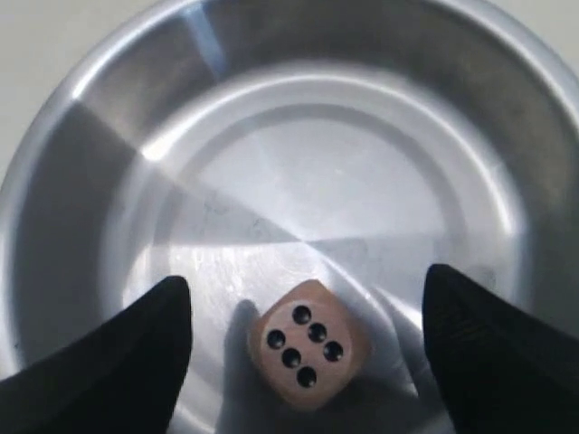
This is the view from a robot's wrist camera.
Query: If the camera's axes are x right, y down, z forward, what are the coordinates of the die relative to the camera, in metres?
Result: (0.006, 0.041, 0.126)
